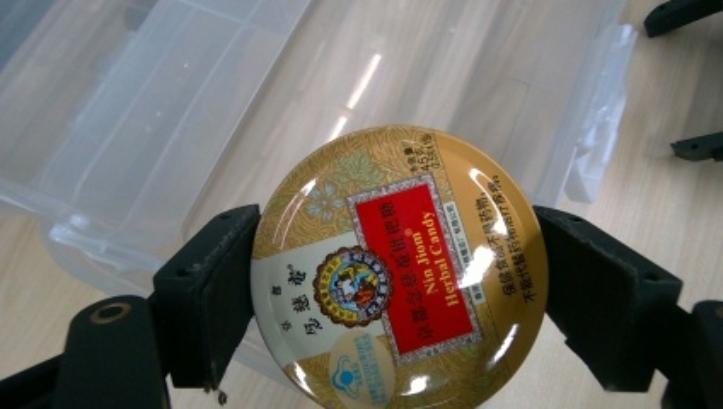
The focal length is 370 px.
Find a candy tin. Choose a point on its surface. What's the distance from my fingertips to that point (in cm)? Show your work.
Where the fingertips would meet: pixel (393, 229), depth ≈ 11.4 cm
Candy tin: pixel (399, 261), depth ≈ 8.1 cm
Ahead = object depth − fingertip depth = 8.1 − 11.4 = -3.3 cm
Right of the fingertips ≈ -0.1 cm
Down from the fingertips ≈ 0.5 cm
Straight-line distance = √(ahead² + right² + down²) = √((-3.3)² + (-0.1)² + 0.5²) = 3.3 cm
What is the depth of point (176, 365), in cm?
6.8
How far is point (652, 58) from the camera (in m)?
0.269
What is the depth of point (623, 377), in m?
0.069
